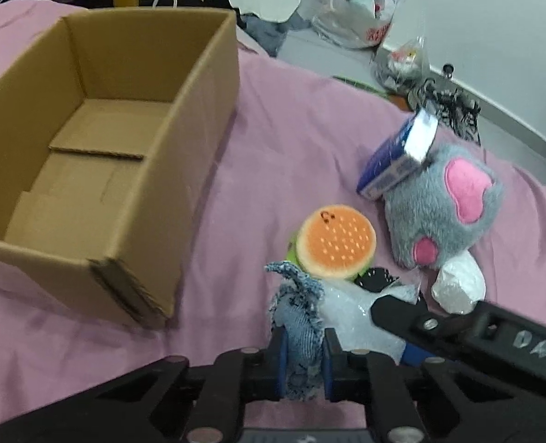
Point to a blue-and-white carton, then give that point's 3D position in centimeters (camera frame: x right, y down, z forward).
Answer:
(397,159), at (8.3, -4.3, 21.9)

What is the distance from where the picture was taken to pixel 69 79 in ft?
0.80

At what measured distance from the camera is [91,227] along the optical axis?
21.5 centimetres

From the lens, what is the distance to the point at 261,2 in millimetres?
1229

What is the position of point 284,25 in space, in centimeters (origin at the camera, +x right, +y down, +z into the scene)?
(2.6, -75.4, 116.3)

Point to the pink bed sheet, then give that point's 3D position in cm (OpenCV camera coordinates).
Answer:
[79, 362], at (-12.1, 8.2, 17.3)

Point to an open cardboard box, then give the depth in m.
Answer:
(93,150), 0.239 m

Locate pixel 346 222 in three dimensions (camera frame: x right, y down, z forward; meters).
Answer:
(0.048, 0.000, 0.221)

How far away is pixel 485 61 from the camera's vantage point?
97.3cm

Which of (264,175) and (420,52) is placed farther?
(420,52)

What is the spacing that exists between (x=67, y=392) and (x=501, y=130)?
150.2 centimetres

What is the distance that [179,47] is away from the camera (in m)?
0.23

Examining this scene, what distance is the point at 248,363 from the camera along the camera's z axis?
0.10 meters

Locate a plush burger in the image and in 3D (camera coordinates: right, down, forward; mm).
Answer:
[337,242], at (41, 13, 214)

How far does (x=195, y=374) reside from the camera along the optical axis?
3.50 inches

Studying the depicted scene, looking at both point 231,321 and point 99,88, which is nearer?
point 231,321

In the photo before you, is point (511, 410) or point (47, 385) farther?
point (47, 385)

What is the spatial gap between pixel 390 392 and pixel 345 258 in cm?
14.1

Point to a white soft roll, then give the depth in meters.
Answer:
(457,283), 0.206 meters

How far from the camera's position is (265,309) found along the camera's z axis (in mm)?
208

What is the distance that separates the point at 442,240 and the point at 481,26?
44.17 inches

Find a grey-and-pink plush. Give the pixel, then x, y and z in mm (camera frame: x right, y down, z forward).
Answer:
[443,209], at (111, -9, 204)

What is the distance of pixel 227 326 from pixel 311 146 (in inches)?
6.42
